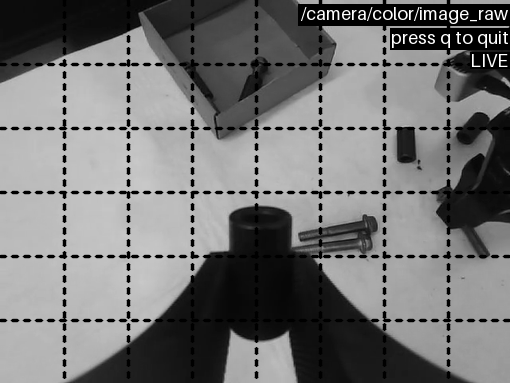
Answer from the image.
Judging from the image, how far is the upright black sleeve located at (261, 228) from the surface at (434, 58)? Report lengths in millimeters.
421
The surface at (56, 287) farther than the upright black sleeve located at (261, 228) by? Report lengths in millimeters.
241
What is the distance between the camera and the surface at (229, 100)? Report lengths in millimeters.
417
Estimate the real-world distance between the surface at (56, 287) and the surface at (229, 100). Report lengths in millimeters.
239
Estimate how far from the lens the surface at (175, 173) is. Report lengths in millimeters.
386
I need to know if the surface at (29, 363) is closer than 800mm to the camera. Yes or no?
Yes.
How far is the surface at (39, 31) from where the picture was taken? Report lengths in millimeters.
463
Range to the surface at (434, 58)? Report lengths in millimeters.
444
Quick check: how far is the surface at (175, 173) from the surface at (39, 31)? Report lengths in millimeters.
251
